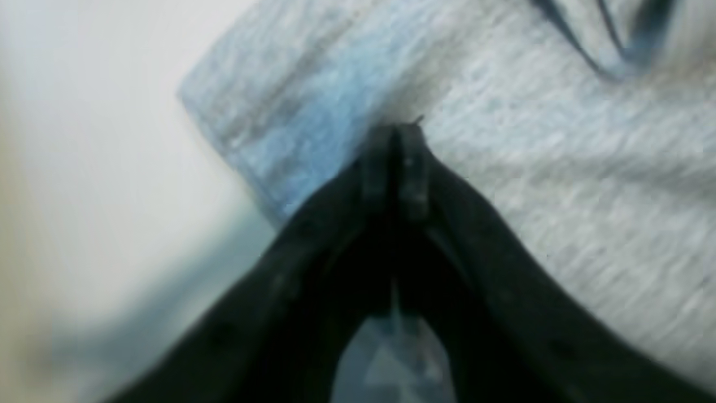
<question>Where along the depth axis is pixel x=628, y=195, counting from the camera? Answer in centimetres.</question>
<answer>11.8</answer>
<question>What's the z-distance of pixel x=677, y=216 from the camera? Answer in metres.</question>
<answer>0.117</answer>
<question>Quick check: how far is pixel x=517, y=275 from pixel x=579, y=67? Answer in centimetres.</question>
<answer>8.0</answer>
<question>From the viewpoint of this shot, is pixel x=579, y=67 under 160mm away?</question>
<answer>Yes</answer>
